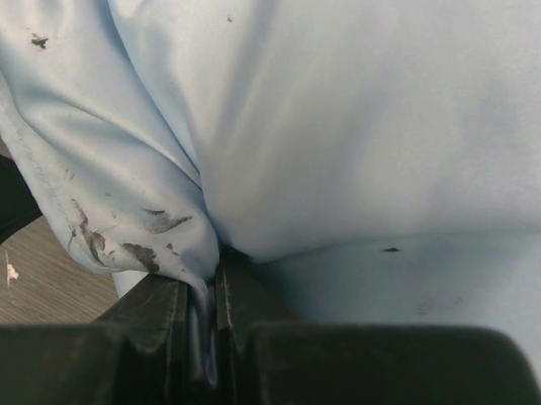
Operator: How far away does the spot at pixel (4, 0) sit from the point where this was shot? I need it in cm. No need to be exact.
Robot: 11 cm
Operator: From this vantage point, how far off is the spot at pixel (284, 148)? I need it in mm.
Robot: 125 mm
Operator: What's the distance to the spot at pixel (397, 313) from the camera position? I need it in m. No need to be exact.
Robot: 0.14 m
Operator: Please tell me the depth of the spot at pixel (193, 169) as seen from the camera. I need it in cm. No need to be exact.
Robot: 12 cm
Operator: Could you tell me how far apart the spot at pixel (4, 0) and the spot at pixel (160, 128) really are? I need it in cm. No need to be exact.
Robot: 6 cm
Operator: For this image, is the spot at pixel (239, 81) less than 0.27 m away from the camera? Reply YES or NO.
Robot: YES
